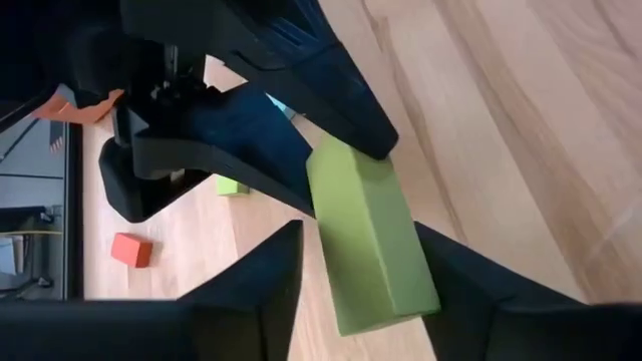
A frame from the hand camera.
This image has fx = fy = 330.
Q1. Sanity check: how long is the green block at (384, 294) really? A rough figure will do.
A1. Roughly 2 in.

